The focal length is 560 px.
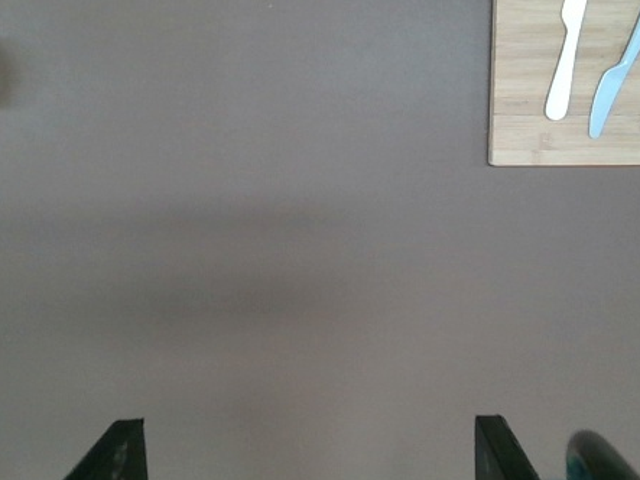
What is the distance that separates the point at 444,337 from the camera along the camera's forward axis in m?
0.65

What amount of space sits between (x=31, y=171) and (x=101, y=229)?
100 mm

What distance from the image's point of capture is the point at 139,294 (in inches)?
26.03

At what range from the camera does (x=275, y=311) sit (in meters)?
0.66

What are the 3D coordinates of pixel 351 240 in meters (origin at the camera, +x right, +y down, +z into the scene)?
(0.037, 0.000, 0.636)

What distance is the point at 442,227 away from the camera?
62.8 cm

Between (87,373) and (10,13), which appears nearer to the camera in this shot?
(10,13)

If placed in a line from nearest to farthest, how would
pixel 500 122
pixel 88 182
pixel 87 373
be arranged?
pixel 500 122 < pixel 88 182 < pixel 87 373

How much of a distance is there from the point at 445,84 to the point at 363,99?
9.1 cm

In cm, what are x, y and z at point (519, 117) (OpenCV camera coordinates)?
(21.5, -13.1, 58.7)

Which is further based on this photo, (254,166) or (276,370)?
(276,370)

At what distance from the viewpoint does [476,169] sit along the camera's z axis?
0.61m

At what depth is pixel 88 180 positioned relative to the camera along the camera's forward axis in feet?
2.09

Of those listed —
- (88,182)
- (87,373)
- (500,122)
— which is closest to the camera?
(500,122)

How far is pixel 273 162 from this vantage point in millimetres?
623

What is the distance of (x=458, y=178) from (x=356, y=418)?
1.020 feet

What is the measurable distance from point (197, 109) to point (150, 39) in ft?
0.29

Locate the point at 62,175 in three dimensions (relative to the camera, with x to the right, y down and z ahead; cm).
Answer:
(-28.8, -7.3, 63.8)

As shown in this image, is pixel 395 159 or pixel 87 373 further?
pixel 87 373

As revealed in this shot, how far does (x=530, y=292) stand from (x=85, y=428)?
558 mm

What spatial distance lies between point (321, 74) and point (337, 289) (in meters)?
0.24

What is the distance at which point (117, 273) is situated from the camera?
2.158ft

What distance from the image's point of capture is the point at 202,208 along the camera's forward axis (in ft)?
2.09
